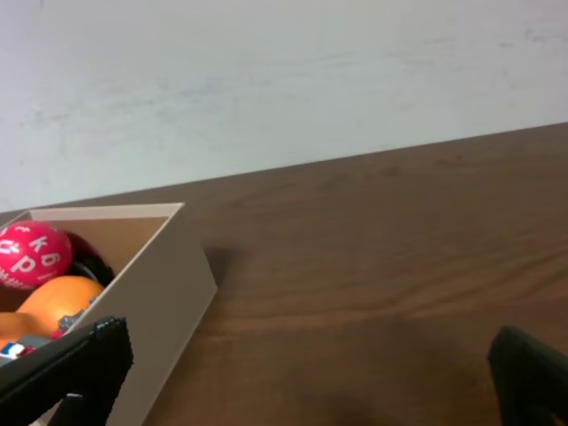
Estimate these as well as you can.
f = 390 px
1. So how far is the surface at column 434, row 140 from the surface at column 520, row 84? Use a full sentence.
The 3D distance between the surface at column 434, row 140 and the surface at column 520, row 84 comes to 0.142 m.
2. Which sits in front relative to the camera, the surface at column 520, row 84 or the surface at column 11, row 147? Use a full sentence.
Between the surface at column 11, row 147 and the surface at column 520, row 84, the nearer to the camera turns out to be the surface at column 520, row 84.
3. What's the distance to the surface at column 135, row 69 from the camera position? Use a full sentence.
The z-distance from the camera to the surface at column 135, row 69 is 0.558 m.
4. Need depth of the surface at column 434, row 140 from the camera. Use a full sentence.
The surface at column 434, row 140 lies at roughly 0.592 m from the camera.
